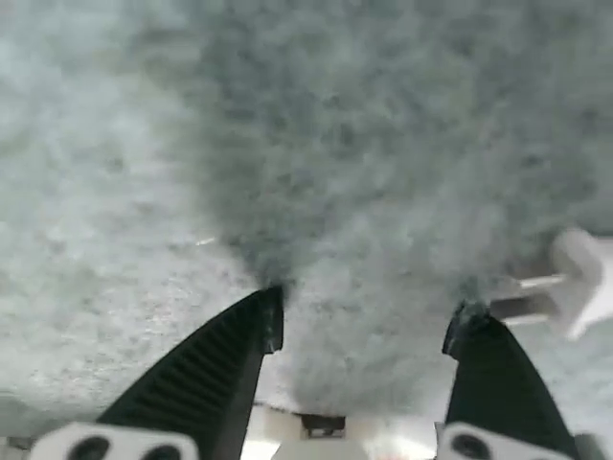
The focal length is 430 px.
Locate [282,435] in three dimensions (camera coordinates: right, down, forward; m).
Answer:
(-0.015, 0.089, 0.188)

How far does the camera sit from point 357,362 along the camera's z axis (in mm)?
150

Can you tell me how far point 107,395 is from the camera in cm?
17.7

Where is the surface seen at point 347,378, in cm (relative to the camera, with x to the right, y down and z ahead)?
(1.2, 5.5, 16.2)

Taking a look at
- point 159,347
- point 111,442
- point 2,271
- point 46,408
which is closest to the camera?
point 111,442

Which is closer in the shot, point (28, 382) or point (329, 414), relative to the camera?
point (28, 382)

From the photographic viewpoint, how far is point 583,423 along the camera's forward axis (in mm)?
209

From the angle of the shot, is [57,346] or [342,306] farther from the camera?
[57,346]

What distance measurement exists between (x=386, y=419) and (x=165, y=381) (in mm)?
142

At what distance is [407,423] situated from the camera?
20.2 cm

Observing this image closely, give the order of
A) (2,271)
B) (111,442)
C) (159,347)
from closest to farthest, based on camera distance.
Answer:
(111,442) < (2,271) < (159,347)

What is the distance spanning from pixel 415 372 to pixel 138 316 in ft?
0.320

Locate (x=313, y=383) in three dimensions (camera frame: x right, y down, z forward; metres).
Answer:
(-0.001, 0.059, 0.167)

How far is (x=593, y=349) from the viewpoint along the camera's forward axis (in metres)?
0.143

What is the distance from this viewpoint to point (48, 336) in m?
0.134

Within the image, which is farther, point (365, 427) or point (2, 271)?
point (365, 427)

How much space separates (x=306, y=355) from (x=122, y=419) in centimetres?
7.5

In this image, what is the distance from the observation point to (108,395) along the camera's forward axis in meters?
0.177

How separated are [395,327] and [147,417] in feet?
0.244

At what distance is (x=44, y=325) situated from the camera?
0.128 m

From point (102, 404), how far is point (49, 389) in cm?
2.3

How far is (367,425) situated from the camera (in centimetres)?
20.1
